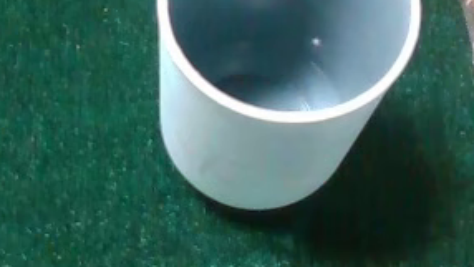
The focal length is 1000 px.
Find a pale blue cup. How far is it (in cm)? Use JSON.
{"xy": [284, 42], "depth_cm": 36.5}
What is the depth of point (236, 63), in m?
0.38
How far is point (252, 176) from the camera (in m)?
0.32
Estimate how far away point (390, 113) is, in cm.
38.0
